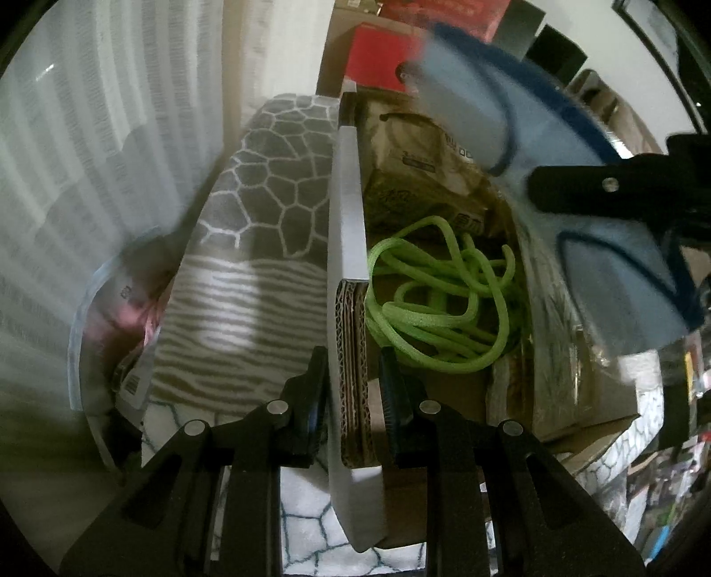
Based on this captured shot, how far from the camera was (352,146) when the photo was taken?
11.6cm

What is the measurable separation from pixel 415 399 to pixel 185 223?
445 mm

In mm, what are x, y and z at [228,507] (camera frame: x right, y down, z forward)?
(-27, 47, 40)

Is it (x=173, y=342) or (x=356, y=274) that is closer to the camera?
(x=356, y=274)

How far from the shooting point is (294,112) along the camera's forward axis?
0.233 metres

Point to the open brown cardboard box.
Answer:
[591,413]

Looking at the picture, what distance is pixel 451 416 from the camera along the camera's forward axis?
0.070 meters

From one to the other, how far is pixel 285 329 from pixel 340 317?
0.199ft

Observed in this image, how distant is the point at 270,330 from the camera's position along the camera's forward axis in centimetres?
13.4

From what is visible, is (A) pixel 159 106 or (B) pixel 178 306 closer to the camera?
(B) pixel 178 306

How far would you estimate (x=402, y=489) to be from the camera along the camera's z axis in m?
0.104

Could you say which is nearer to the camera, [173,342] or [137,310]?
[173,342]

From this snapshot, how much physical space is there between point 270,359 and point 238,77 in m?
0.301

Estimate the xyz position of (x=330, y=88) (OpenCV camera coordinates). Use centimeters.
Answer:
(-5.3, -46.3, 51.5)

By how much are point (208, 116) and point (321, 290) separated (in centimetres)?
28.9

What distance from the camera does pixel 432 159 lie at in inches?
5.41

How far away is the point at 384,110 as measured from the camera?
152mm

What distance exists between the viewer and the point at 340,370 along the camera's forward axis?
79mm
